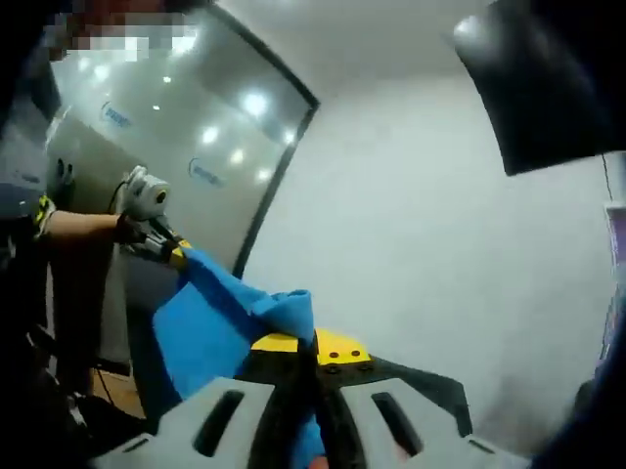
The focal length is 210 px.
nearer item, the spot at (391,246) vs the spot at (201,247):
The spot at (391,246)
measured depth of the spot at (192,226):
100.6 centimetres
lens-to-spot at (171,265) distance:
27.8 centimetres
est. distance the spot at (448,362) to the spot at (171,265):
80.1 centimetres
